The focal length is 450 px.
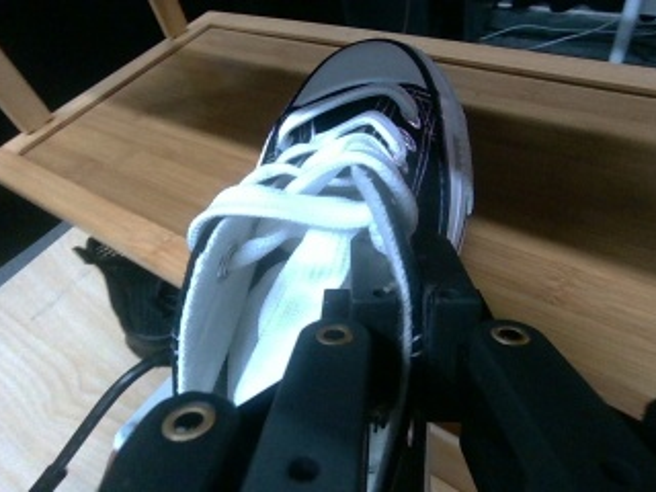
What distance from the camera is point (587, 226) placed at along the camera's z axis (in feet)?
0.59

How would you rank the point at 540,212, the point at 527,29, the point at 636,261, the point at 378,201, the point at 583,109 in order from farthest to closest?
the point at 527,29 → the point at 583,109 → the point at 540,212 → the point at 636,261 → the point at 378,201

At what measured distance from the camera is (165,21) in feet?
1.21

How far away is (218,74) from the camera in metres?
0.33

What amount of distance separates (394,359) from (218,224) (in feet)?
0.20

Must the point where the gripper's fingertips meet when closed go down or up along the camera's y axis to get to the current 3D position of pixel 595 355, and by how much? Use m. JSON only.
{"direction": "down", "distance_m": 0.031}

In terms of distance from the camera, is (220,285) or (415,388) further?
(220,285)

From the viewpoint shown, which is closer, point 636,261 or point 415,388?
point 415,388

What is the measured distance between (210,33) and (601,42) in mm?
1748

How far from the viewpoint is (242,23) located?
1.244 ft

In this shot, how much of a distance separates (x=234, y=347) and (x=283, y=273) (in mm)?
27

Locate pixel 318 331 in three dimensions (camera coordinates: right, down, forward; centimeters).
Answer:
(-0.1, 1.4, 7.5)

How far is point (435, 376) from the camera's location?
8.1cm

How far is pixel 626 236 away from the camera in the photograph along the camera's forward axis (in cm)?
17.3

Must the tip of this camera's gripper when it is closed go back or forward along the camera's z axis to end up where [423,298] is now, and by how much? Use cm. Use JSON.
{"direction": "back", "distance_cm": 2.8}

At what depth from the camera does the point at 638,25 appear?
64.34 inches

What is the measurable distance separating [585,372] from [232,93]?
0.880 feet

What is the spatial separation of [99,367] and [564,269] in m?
0.40

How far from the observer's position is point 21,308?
486 millimetres

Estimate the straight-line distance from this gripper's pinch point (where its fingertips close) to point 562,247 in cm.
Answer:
10.3

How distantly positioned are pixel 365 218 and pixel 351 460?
6.9 cm

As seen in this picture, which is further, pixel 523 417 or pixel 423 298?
pixel 423 298

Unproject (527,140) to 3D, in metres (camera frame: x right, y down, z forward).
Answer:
(0.101, -0.054, 0.220)

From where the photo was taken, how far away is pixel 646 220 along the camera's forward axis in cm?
17.5

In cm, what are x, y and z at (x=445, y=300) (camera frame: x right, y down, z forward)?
(2.1, 1.0, 7.8)

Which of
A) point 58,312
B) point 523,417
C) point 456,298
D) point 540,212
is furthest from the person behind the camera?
point 58,312

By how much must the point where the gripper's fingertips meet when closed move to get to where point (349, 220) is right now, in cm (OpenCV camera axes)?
(-0.9, -1.3, 0.0)
